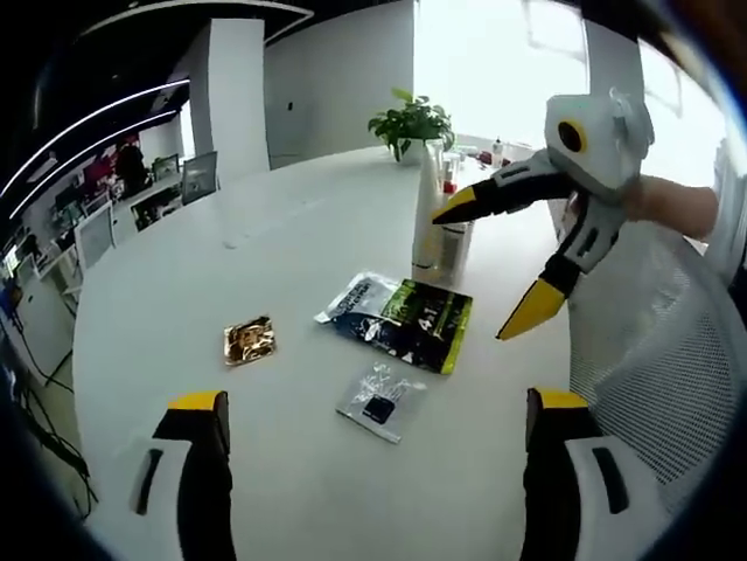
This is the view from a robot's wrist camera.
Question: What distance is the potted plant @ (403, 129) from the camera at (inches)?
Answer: 35.7 inches.

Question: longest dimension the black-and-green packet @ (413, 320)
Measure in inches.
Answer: 6.3 inches.

